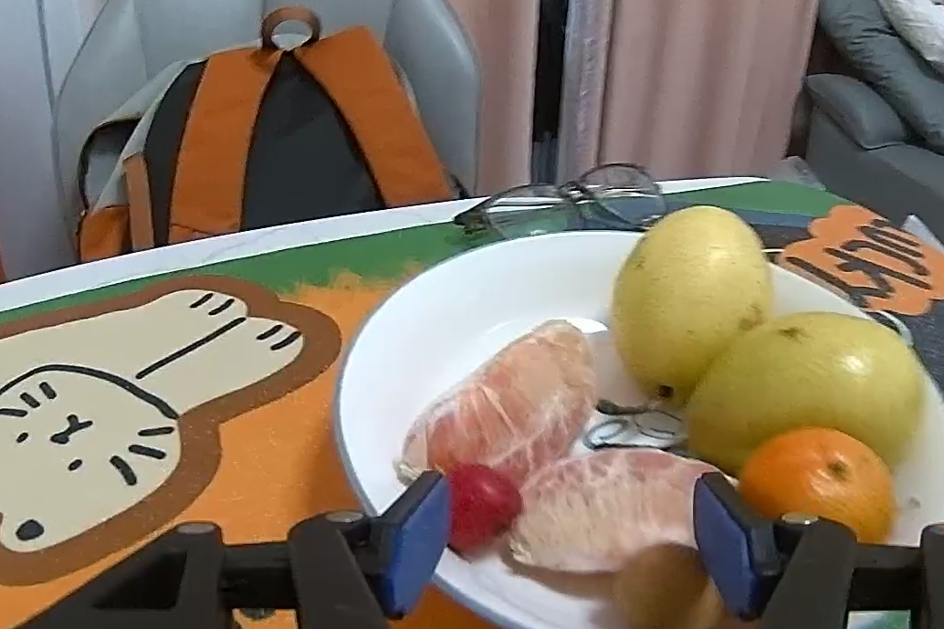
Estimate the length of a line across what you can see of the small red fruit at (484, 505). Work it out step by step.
Real span ~ 2.2 cm
Edge pixels: (480, 463), (488, 546)
Span in pixels = sqrt((488 - 480)**2 + (546 - 463)**2) = 83 px
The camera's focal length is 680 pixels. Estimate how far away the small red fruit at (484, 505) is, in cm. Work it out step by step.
Depth = focal length * real span / span in pixels = 680 * 2.2 / 83 = 18.0 cm
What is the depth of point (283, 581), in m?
0.085
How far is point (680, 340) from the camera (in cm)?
22.6
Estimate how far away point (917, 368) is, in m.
0.202
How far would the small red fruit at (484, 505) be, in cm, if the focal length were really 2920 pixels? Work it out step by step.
Depth = focal length * real span / span in pixels = 2920 * 2.2 / 83 = 77.4 cm
